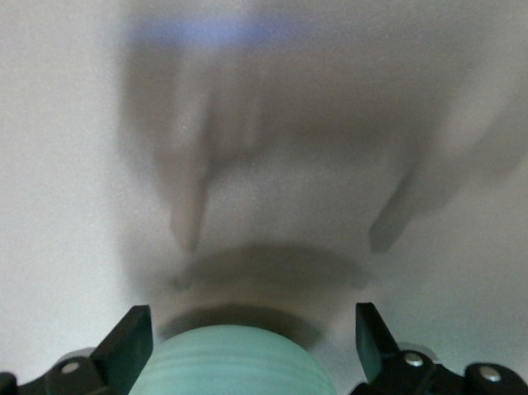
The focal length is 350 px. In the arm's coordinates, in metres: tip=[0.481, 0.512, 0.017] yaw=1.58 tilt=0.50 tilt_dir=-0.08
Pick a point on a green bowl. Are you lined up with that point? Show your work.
Green bowl: pixel (240, 363)
Going straight down, the gripper lands at: (258, 276)
Gap right in the image ≈ -0.005 m
Gap up in the image ≈ -0.011 m
Image right, in the arm's axes = (cos(yaw), sin(yaw)) = (cos(1.58), sin(1.58)) = (-0.009, 1.000)
Image up, in the arm's axes = (-sin(yaw), cos(yaw)) = (-1.000, -0.009)
Move = gap right × image right + gap up × image up = -0.005 × (-0.009, 1.000) + (-0.011) × (-1.000, -0.009) = (0.011, -0.005) m
Goal = tip + move = (0.481, 0.512) + (0.011, -0.005) = (0.492, 0.507) m
Distance to move = √(0.011² + (-0.005)²) = 0.012 m
Lined up (within 0.02 m)? 0.012 < 0.02, so yes
